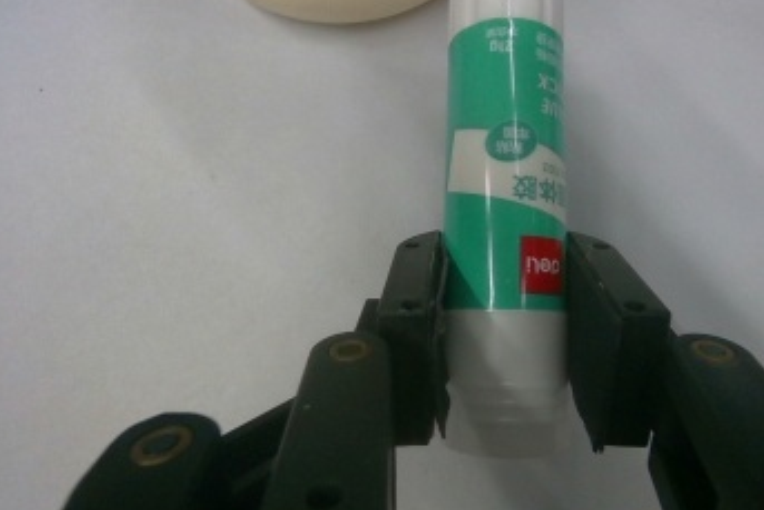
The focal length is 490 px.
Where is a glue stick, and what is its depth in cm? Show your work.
Location: (504, 197)
Edge pixels: (446, 219), (564, 218)
Apparent span = √((564 - 446)² + (219 - 218)²) = 118 px
Actual span ≈ 1.9 cm
Distance = focal length · actual span / apparent span = 490 · 1.9 / 118 = 7.9 cm
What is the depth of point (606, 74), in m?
0.147
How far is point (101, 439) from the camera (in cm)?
12.5
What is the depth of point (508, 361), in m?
0.075
